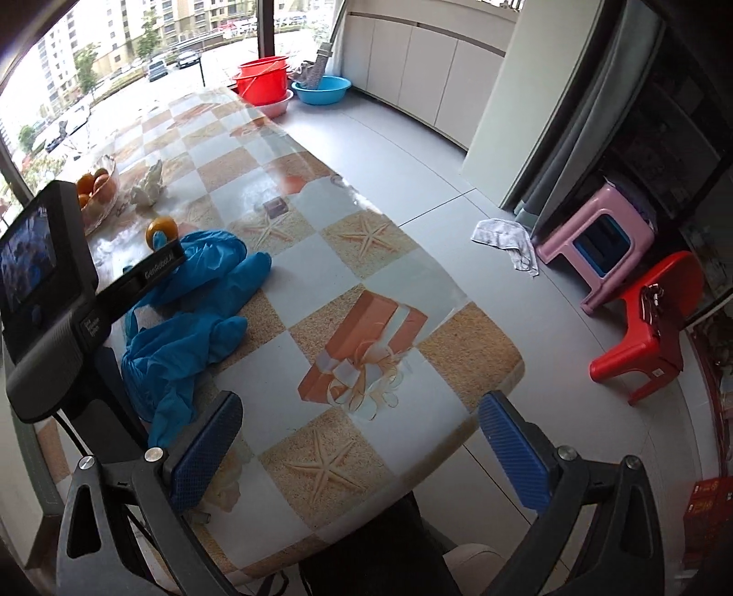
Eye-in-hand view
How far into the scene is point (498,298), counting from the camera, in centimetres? It's 89 centimetres away.
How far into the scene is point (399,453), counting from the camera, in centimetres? It's 16 centimetres away.
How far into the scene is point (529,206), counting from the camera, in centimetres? It's 94 centimetres away.
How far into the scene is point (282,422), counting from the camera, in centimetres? It's 17 centimetres away.
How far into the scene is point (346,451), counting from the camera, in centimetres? It's 16 centimetres away.
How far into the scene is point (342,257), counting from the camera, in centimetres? It's 23 centimetres away.
